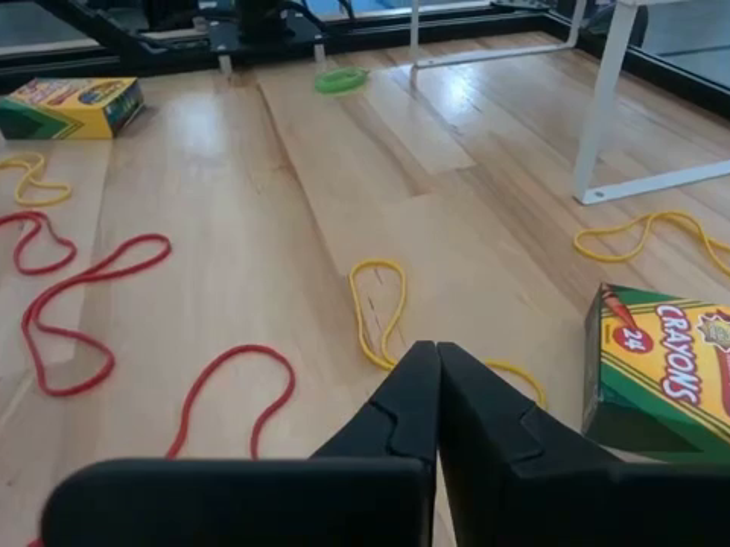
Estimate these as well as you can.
Depth-wise, the spot at (377, 224) or the spot at (184, 406): which comes first? Use a full sentence. Between the spot at (377, 224) and the spot at (184, 406), the lens is nearest to the spot at (184, 406).
Depth-wise, the spot at (616, 442) or the spot at (131, 351): which comes first? Use a full sentence. Between the spot at (616, 442) and the spot at (131, 351), the lens is nearest to the spot at (616, 442).
Depth-wise, the spot at (396, 76) or the spot at (111, 327): which comes first? Use a full sentence. Between the spot at (396, 76) and the spot at (111, 327), the lens is nearest to the spot at (111, 327).
how far is it the spot at (396, 76) to the spot at (616, 442)
I need it in metres. Use a full sentence. Going straight from the spot at (396, 76) to the spot at (616, 442) covers 0.448 metres.
